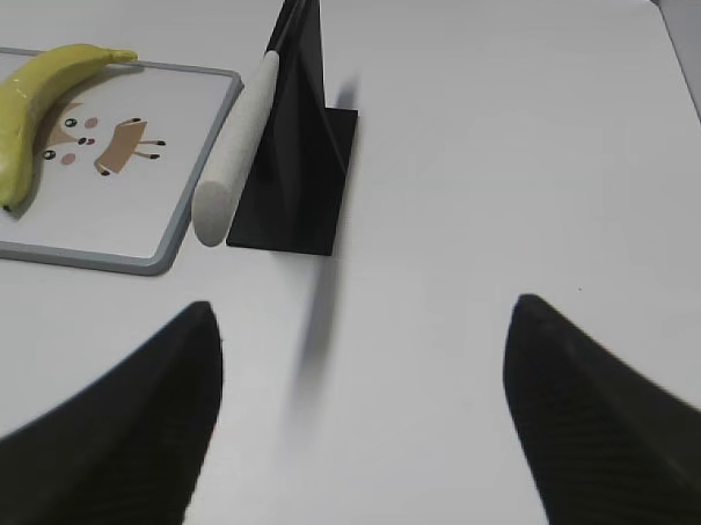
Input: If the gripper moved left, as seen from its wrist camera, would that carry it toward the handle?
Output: Yes
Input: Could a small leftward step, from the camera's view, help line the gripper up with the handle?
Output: Yes
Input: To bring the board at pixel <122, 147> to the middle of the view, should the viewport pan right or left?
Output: Left
